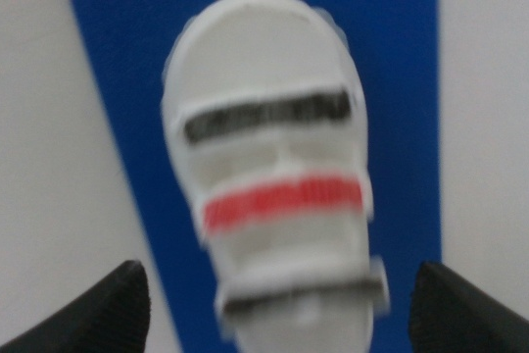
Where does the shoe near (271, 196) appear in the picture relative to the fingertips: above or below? The shoe near (271, 196) appears above the fingertips in the picture.
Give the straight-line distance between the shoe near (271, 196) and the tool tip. Estimated at 2.8 cm.
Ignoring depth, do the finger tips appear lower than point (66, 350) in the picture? No.
